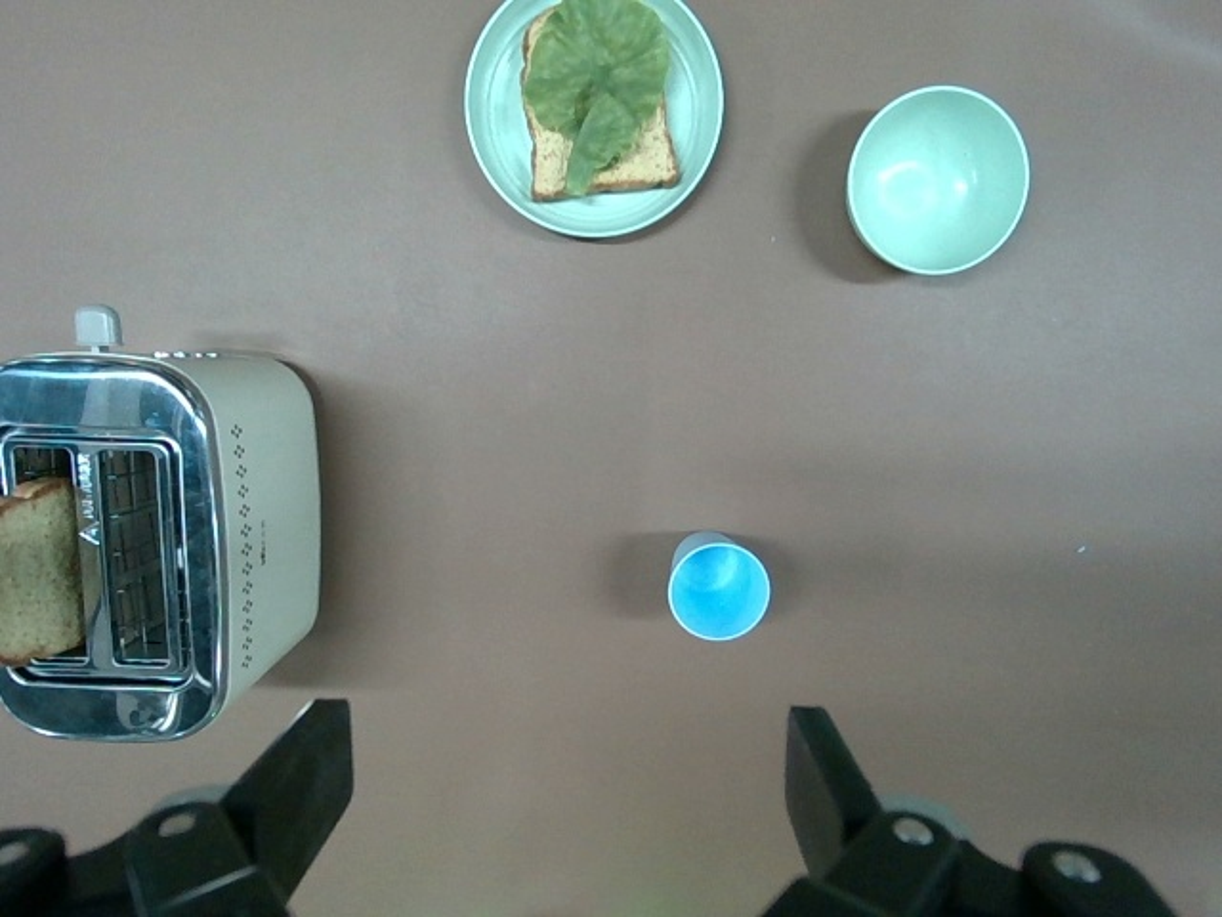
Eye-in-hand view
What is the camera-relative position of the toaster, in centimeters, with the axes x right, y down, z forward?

(-26.1, -1.0, 44.8)

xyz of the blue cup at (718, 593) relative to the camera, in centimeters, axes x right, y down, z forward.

(8.6, 10.7, 62.7)

